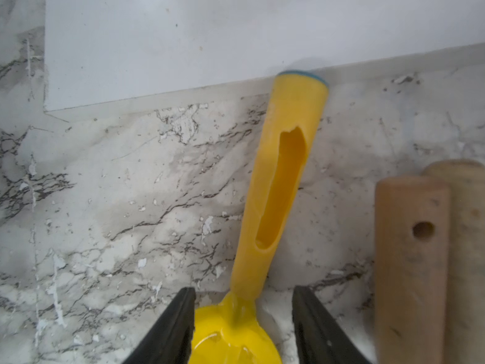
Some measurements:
Question: In this photo, is the pale wooden handle located at column 410, row 198 on the right or the left side of the gripper?
Answer: Right.

Question: To reach where the pale wooden handle located at column 410, row 198 sits, must the yellow scoop located at column 232, row 343 move closer to the camera or farther from the camera?
Answer: Closer.

Question: To put the pale wooden handle located at column 410, row 198 where the yellow scoop located at column 232, row 343 is, should it go right or left in the photo?
Answer: Left.

Question: In the image, to move the pale wooden handle located at column 410, row 198 to the yellow scoop located at column 232, row 343, is the direction down or up?
Answer: Down.

